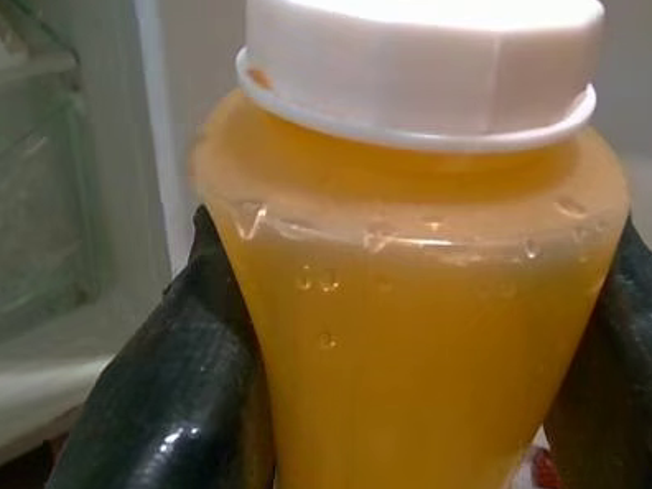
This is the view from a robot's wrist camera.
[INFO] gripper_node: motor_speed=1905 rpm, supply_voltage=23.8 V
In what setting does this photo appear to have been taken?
Inside or before an open refrigerator
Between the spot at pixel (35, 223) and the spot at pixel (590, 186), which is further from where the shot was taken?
The spot at pixel (35, 223).
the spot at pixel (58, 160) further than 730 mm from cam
No.
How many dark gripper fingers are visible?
Two gripper fingers
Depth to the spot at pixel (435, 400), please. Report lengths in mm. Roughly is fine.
63 mm.
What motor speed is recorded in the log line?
1905 rpm
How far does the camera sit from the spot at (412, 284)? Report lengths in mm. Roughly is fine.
56 mm.
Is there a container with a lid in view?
Yes, a container with a lid is in view.
